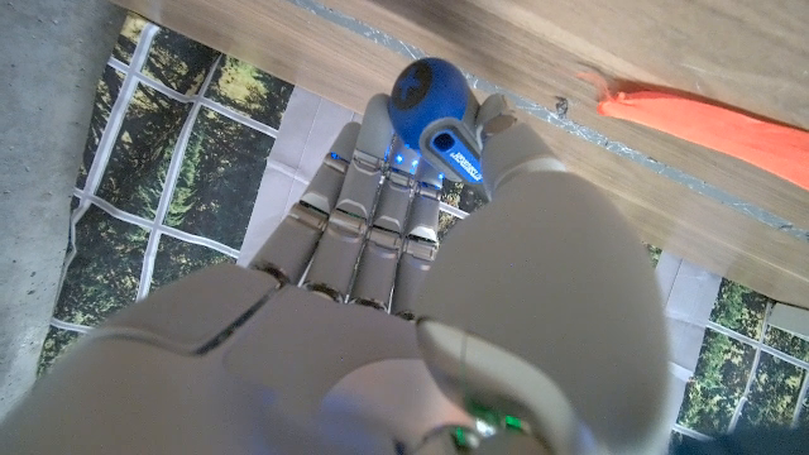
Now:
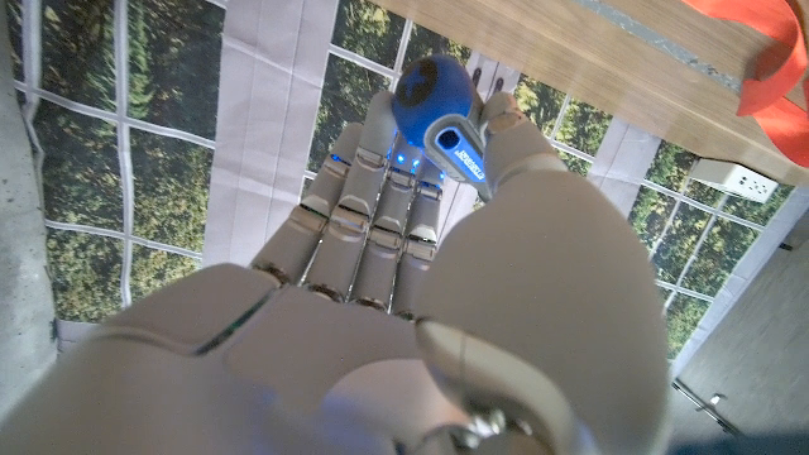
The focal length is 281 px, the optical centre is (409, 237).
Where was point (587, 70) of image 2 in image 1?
[636, 212]
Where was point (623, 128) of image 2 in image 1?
[676, 263]
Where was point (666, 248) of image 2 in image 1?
[754, 410]
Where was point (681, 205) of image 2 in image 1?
[763, 355]
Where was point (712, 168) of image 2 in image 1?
[793, 315]
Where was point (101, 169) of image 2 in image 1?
[123, 272]
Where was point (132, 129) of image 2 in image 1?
[163, 236]
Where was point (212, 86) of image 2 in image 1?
[249, 201]
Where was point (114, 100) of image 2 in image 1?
[155, 209]
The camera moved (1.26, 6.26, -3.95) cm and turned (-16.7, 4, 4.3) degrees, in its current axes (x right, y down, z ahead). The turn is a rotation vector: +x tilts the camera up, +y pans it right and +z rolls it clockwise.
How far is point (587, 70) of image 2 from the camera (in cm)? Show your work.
In image 1: (636, 212)
Lens distortion: small, but non-square pixels can throw off triangulation
Estimated depth: about 40.6 cm
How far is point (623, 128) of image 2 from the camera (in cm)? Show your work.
In image 1: (676, 263)
Lens distortion: small, but non-square pixels can throw off triangulation
Estimated depth: about 59.7 cm
